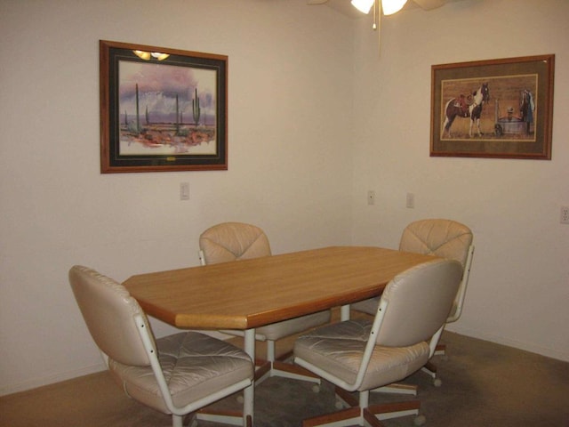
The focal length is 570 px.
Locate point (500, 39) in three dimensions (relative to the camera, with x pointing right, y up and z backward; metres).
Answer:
(1.59, 1.27, -4.21)

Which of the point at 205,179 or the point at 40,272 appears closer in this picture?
the point at 40,272

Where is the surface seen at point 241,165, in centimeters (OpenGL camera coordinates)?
(-33, 36, -436)

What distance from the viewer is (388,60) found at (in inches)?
194

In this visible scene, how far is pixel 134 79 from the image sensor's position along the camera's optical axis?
3.68m

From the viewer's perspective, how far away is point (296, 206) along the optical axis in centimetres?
482

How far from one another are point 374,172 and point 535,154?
143cm

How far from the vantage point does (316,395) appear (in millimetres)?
3365

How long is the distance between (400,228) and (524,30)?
182 cm

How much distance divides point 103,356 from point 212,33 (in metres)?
2.44

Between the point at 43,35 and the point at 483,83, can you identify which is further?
the point at 483,83

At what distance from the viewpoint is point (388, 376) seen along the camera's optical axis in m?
2.62

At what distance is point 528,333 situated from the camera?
4.15 m

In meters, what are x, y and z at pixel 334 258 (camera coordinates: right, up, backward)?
(0.30, -0.27, -3.47)

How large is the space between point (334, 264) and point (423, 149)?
189cm

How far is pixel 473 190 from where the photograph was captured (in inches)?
175

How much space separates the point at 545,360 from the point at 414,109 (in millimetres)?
2172

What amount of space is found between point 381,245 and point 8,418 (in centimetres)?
322

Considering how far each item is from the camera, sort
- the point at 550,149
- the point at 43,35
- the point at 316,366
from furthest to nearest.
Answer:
the point at 550,149, the point at 43,35, the point at 316,366

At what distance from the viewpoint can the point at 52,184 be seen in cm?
339

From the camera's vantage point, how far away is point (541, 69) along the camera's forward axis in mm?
4004

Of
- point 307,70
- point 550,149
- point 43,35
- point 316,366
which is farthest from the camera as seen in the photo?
point 307,70

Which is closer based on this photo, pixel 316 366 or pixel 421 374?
pixel 316 366
